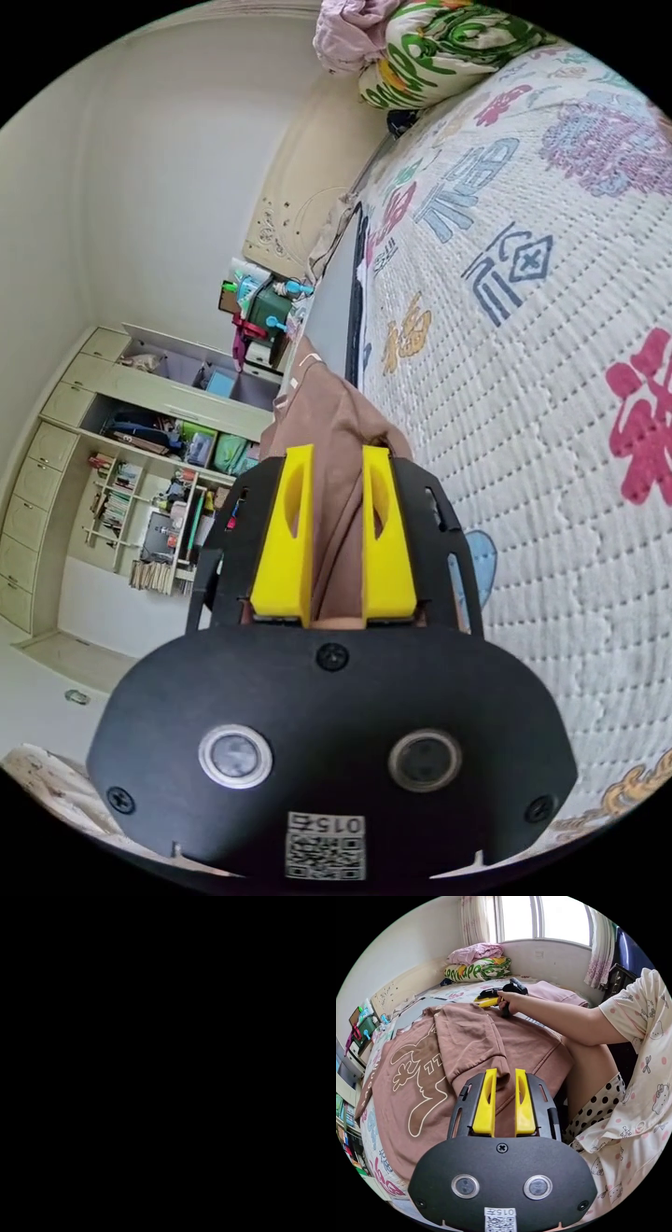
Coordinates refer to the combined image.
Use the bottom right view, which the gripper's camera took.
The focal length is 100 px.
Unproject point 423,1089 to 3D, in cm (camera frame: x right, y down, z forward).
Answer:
(-22.0, 6.8, 22.3)

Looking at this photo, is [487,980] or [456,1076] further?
[487,980]

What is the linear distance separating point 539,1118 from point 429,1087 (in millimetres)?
276

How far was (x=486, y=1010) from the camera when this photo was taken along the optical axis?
437 millimetres

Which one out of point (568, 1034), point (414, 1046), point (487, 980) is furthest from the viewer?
point (487, 980)

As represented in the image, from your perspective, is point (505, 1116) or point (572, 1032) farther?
point (572, 1032)

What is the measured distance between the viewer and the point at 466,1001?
0.583m

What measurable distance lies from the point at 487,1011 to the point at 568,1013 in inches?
13.08

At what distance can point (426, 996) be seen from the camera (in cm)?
106.1

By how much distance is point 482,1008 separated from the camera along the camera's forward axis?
437 mm

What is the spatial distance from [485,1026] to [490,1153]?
35.2 cm

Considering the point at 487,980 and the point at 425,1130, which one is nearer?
the point at 425,1130

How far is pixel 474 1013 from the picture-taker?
0.404 metres

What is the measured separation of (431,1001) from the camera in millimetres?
737

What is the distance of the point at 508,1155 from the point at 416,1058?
0.413m

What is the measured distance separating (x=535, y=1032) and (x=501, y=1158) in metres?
0.344

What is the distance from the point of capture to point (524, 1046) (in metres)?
0.288

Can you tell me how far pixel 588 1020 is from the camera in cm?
19.2

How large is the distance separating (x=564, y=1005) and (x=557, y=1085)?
221 mm

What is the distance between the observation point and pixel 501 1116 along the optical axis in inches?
7.19

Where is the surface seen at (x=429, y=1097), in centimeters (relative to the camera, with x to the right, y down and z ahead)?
(-19.0, 8.2, 21.0)

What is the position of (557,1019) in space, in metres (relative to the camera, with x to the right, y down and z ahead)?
(0.147, -0.124, 0.250)

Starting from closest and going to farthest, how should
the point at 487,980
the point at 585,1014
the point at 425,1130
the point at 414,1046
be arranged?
the point at 425,1130
the point at 585,1014
the point at 414,1046
the point at 487,980
